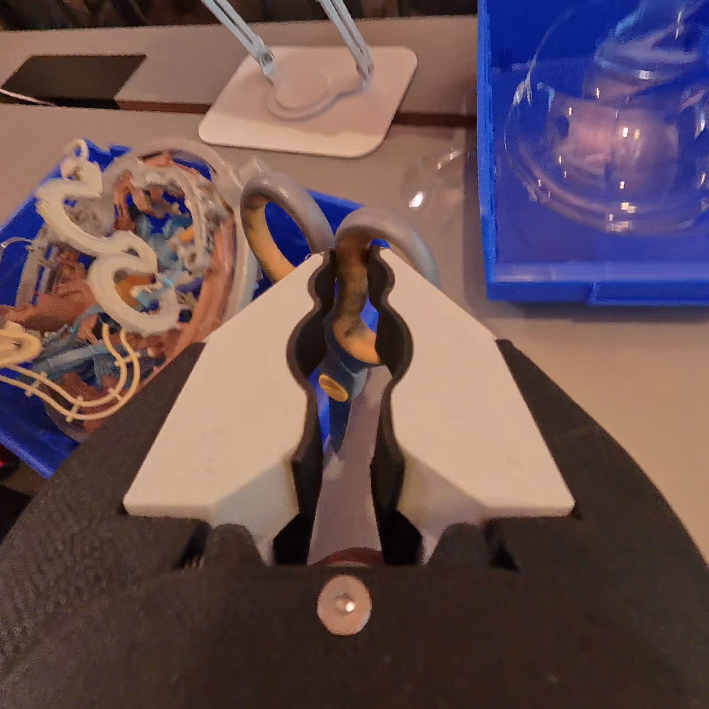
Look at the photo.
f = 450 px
Euclidean the surface at [309, 558]–the worktop @ [567, 368]	8.2 in
Euclidean the surface at [513, 479]–the small blue tray @ [6, 414]	13.0 in
Euclidean the surface at [281, 415]–the surface at [515, 475]	1.5 in
Euclidean the surface at [678, 45]–the surface at [456, 133]	7.1 in
depth of the small blue tray @ [6, 414]	11.5 in
the worktop @ [567, 368] camera depth	12.0 in
